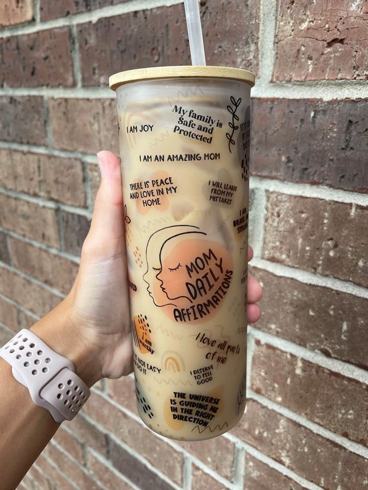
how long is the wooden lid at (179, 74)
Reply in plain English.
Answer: The estimated length of the wooden lid at (179, 74) is 7.7 cm.
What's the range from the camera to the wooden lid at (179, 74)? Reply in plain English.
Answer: Along the camera's viewing axis, the wooden lid at (179, 74) is 34.1 cm out.
